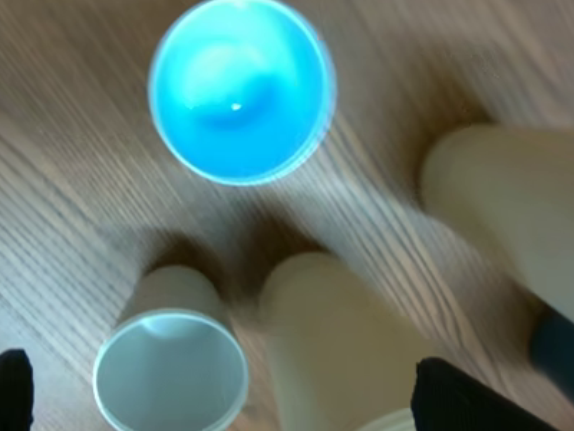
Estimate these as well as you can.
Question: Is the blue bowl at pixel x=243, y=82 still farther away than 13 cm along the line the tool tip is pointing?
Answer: yes

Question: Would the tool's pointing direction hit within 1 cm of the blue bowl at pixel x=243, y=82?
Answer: no

